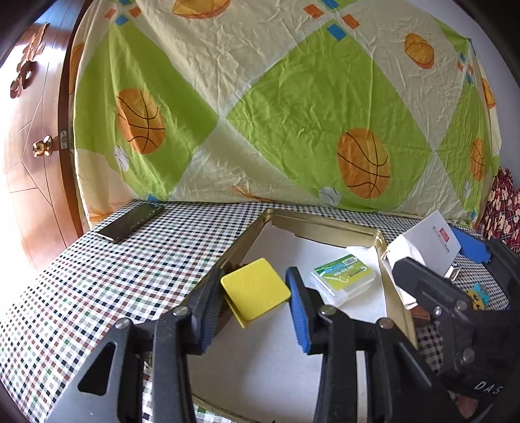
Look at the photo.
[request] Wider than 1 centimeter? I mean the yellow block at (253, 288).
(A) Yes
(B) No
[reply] (A)
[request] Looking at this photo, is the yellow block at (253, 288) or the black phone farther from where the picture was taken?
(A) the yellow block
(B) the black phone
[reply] (B)
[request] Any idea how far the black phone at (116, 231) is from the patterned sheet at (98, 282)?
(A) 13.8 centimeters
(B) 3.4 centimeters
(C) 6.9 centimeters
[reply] (A)
